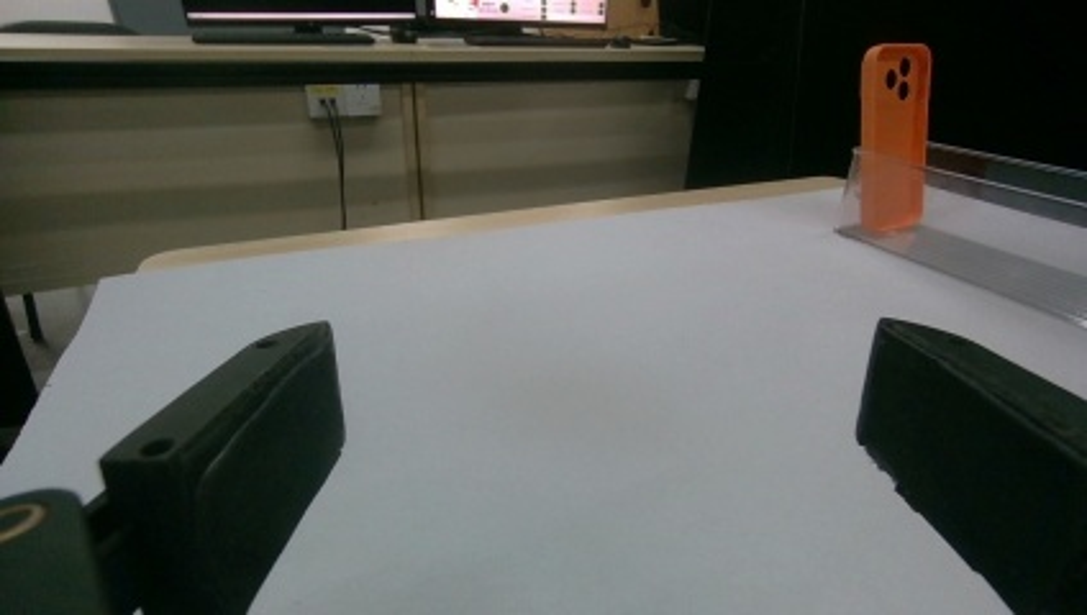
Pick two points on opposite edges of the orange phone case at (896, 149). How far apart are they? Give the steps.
Real size ≈ 15.2 cm
Edge pixels: (896, 44), (896, 229)
Size in pixels = 229 - 44 = 185 px
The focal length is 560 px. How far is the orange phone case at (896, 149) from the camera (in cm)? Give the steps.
Depth = focal length · real size / size in pixels = 560 · 15.2 / 185 = 46.0 cm
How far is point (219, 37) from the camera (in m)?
1.376
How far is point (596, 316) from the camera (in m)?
0.342
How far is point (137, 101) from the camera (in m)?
1.179
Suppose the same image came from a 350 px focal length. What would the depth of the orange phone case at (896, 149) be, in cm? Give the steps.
Depth = focal length · real size / size in pixels = 350 · 15.2 / 185 = 28.8 cm
